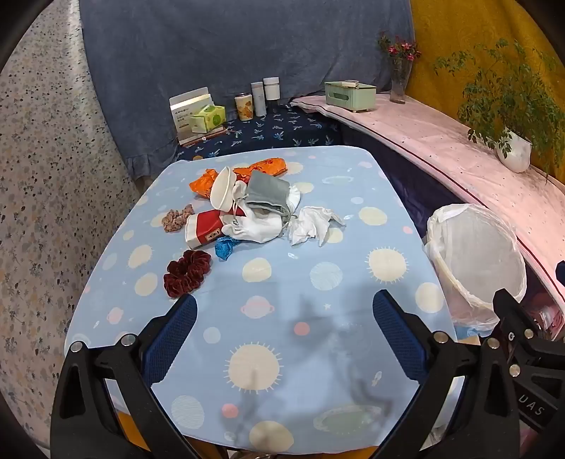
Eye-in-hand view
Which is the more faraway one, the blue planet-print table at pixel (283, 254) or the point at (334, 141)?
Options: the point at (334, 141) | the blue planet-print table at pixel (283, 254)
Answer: the point at (334, 141)
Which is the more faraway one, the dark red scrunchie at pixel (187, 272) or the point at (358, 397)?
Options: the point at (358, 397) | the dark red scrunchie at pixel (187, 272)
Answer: the dark red scrunchie at pixel (187, 272)
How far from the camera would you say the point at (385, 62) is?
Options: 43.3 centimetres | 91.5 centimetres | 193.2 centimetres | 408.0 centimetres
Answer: 91.5 centimetres
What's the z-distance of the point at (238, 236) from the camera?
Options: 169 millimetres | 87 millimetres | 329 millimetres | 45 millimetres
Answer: 329 millimetres
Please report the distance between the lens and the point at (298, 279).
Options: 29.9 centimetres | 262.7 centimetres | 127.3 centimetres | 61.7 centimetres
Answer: 29.9 centimetres
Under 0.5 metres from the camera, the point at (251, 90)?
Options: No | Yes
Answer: No
